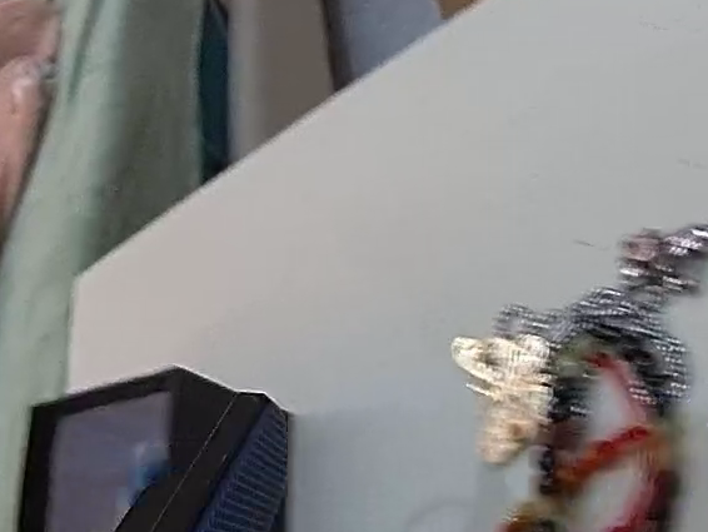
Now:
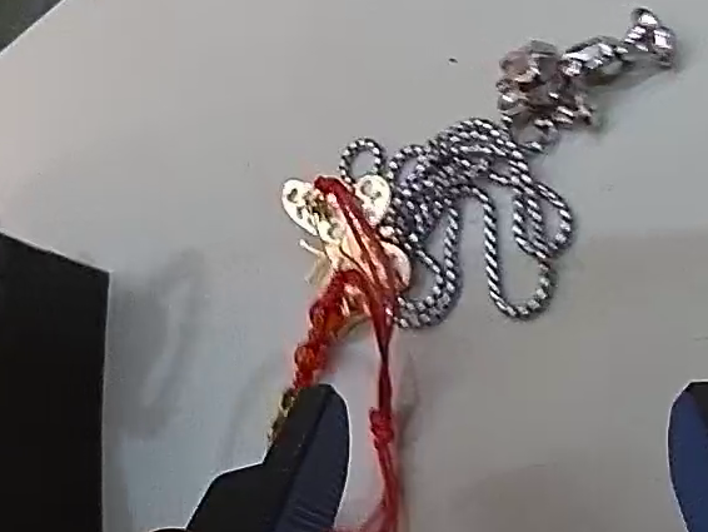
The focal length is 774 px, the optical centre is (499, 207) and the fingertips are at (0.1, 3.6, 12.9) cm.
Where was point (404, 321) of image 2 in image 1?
[559, 449]
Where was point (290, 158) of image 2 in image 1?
[455, 321]
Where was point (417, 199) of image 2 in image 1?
[564, 352]
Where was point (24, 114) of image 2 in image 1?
[192, 278]
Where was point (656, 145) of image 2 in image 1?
out of view
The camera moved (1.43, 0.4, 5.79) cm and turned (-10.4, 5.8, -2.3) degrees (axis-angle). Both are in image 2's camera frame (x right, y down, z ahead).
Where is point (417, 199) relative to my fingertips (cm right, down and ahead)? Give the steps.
Match in image 1: (564, 352)
Lens distortion: small
With the camera's turn undone = (564, 352) rotated by (10.4, -5.8, 2.3) degrees = (482, 210)
Parallax in x = 482 - 417 = 65 px
Pixels from centre = 482 - 499 = -17 px
Depth = (focal length × move right - pixels from centre × move ahead) / parallax = (774 × 1.43 - (-17) × 5.79) / 65 = (1106.82 - (-98.43)) / 65 = 1205.25 / 65 = 18.5 cm
Right of the camera = (x - centre x) × depth / focal length = (417 - 499) × 18.5 / 774 = -2.0 cm
Down from the camera = (y - centre y) × depth / focal length = (199 - 207) × 18.5 / 774 = -0.2 cm
Offset = (right, down, depth) - fingertips = (-2.0, -0.2, 18.5) - (0.1, 3.6, 12.9) = (-2.1, -3.8, 5.6) cm
Would the fingertips close on that exact spot? no
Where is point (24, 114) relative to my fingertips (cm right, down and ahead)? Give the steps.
Match in image 1: (192, 278)
Lens distortion: too large to triangulate
Depth by eye ≈ 27.5 cm
Right of the camera ≈ -19.7 cm
Down from the camera ≈ -3.9 cm
Offset = (right, down, depth) - fingertips = (-19.7, -3.9, 27.5) - (0.1, 3.6, 12.9) = (-19.8, -7.5, 14.6) cm
Would the fingertips close on that exact spot? no
